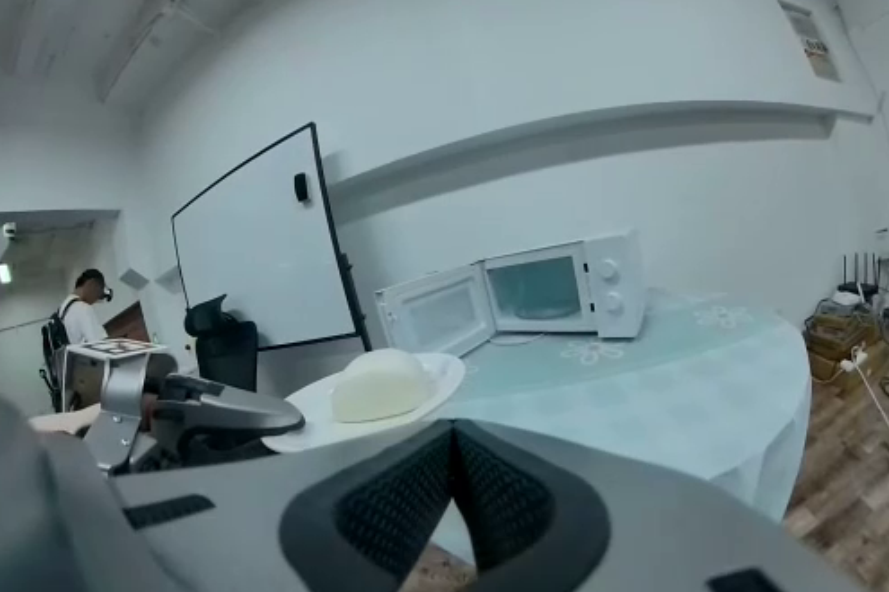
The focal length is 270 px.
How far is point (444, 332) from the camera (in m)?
0.750
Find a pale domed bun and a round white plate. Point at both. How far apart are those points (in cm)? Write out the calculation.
Pale domed bun: at (381, 384), depth ≈ 19.8 cm
Round white plate: at (322, 429), depth ≈ 18.2 cm
Difference across the image ≈ 5.7 cm
Depth difference = 19.8 − 18.2 = 1.6 cm
Straight-line distance = √(difference across the image² + depth difference²) = √(5.7² + 1.6²) = 5.9 cm
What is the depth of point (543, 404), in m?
0.459
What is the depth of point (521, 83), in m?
0.924
